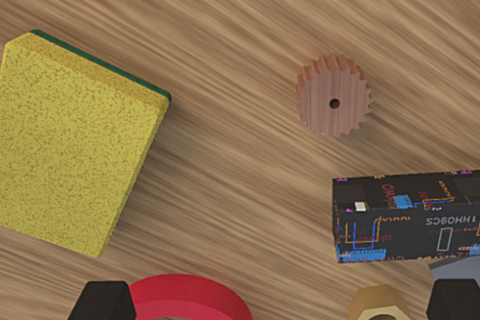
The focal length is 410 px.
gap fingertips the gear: 11.1 cm.
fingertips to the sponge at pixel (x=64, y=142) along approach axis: 9.9 cm.
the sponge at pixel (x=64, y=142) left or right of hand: Left.
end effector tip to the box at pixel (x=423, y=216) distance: 13.1 cm.
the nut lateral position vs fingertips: Right: 6.8 cm.
